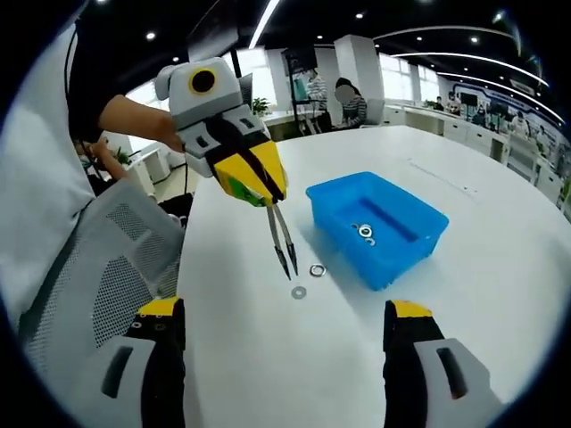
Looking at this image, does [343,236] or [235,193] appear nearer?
[235,193]

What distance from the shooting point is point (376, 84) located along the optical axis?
3.202 m

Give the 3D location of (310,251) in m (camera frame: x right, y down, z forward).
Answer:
(0.031, 0.043, 0.238)

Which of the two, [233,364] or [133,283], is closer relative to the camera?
[233,364]

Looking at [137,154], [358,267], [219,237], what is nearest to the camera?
[358,267]

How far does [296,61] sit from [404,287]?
7.023 ft

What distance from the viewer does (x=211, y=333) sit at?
0.156 metres

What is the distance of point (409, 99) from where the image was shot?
3.911 m

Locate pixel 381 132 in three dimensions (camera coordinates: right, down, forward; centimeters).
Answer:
(46.2, -41.7, 76.7)

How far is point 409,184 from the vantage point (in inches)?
13.25

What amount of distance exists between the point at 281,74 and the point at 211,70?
4638mm

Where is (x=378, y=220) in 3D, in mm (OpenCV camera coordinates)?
(138, 4, 259)

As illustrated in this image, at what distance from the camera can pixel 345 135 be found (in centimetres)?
76.5

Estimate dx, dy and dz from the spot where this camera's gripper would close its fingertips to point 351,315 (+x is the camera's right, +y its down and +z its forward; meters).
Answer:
(0.058, 0.032, 0.030)

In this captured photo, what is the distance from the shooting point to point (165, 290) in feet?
0.752

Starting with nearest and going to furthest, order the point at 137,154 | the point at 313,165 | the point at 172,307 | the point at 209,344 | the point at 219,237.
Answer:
the point at 172,307 → the point at 209,344 → the point at 219,237 → the point at 313,165 → the point at 137,154

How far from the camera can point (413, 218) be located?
21.4cm

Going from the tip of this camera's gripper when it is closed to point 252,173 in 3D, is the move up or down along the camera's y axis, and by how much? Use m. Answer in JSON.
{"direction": "up", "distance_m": 0.091}

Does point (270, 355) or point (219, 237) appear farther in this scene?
point (219, 237)

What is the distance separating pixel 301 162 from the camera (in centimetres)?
52.0

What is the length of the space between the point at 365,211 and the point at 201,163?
0.246 m

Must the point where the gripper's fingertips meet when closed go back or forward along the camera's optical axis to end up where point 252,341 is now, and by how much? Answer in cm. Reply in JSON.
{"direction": "forward", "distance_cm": 2.2}

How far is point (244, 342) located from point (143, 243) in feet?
0.773

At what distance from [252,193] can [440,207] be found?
33.1 cm

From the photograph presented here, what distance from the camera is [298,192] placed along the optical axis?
1.226ft

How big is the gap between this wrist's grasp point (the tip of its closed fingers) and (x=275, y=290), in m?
0.074

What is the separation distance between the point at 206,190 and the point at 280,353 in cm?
43.7
